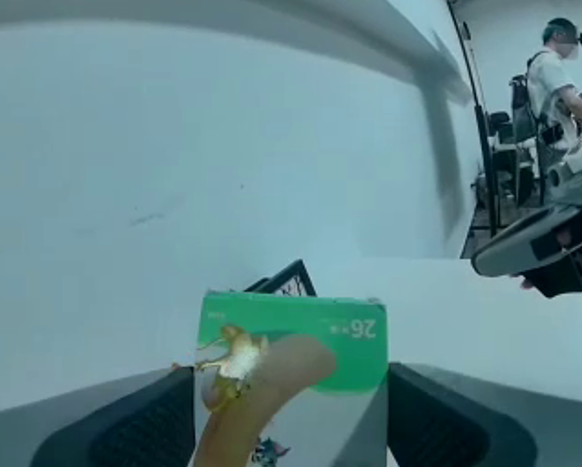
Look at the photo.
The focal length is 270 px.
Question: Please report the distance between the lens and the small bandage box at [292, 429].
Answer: Close to 77 millimetres.

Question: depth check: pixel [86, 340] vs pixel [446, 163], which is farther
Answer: My answer is pixel [446, 163].

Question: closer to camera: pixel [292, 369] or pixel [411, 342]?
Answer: That's pixel [292, 369].

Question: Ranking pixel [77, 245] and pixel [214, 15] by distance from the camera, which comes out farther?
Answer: That's pixel [214, 15].

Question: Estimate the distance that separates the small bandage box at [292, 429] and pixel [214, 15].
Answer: About 659 millimetres, straight-line.

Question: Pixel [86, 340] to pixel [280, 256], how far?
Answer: Straight line: 389 millimetres.

